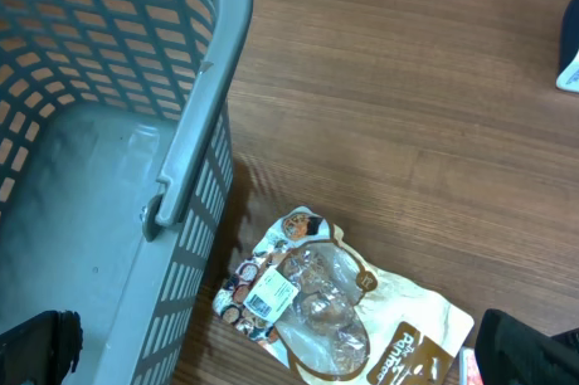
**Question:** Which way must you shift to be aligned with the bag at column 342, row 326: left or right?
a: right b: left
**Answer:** a

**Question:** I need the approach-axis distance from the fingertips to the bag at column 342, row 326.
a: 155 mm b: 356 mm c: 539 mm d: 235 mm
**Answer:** d

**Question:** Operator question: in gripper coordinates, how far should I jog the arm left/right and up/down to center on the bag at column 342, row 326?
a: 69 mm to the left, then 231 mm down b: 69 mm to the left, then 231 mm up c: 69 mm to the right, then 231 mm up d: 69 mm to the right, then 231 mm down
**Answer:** d

